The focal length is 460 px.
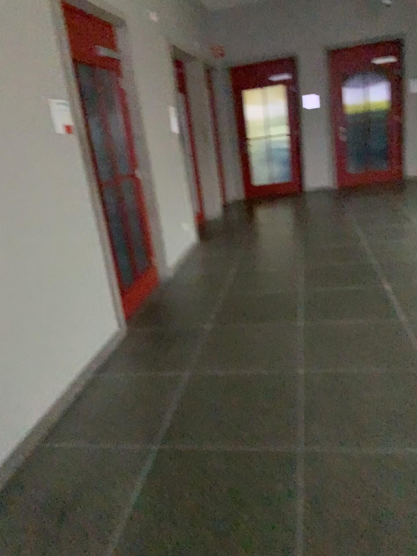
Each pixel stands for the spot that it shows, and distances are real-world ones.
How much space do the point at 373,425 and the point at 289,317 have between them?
1.38m

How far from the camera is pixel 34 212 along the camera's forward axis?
2.53 metres

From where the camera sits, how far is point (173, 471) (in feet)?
6.73

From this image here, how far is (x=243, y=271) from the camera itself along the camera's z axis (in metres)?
4.68

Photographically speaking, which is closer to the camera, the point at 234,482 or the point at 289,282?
the point at 234,482

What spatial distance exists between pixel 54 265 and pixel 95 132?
4.26ft

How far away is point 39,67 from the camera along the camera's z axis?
2.67 meters

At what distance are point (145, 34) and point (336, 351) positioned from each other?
11.9ft

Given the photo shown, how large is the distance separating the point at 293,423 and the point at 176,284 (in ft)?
8.15

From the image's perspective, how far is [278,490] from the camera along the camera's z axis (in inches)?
73.1

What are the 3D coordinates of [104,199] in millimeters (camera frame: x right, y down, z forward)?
(-800, -559, 3592)

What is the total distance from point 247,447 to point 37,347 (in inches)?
47.6

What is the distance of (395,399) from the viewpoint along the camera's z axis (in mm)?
2350

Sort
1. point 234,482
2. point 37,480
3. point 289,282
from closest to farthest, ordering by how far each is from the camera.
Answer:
point 234,482, point 37,480, point 289,282

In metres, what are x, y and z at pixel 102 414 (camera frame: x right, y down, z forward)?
(-0.58, 0.78, 2.54)

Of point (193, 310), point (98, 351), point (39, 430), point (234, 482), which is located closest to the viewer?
point (234, 482)

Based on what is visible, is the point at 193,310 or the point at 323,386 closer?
the point at 323,386

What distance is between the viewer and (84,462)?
2.18 m

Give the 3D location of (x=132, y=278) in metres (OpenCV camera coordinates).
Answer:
(-0.68, 0.05, 4.18)

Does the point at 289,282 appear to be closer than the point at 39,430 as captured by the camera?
No

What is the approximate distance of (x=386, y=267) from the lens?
428cm

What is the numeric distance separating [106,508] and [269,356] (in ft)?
4.56

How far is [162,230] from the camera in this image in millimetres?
4766
